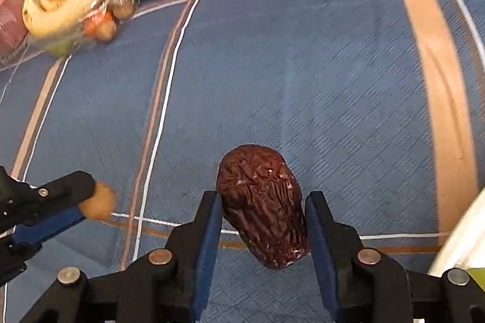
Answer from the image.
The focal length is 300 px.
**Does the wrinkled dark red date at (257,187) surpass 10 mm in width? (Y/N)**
Y.

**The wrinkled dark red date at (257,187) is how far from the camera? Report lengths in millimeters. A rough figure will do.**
The wrinkled dark red date at (257,187) has a depth from the camera of 116 mm.

